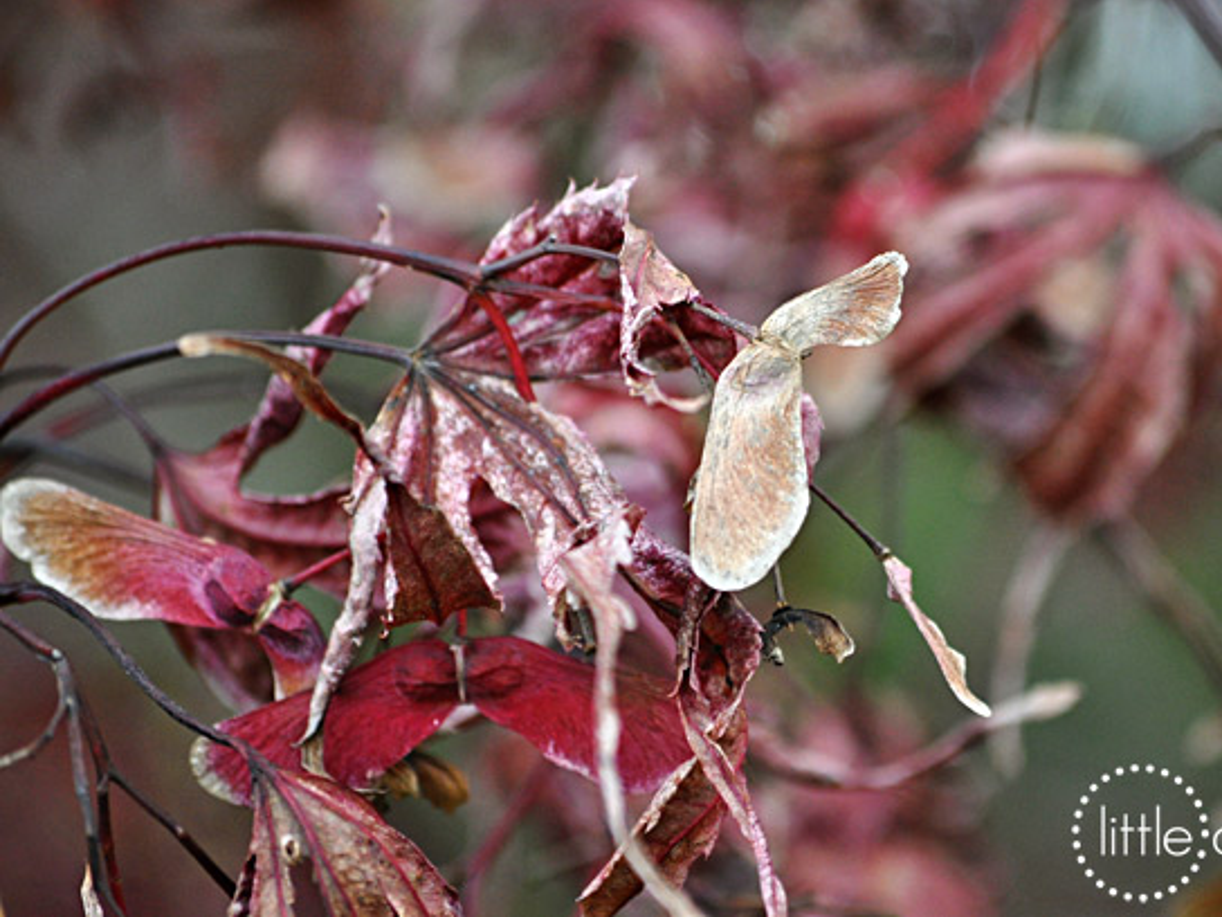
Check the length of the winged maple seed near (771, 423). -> 1.1 inches
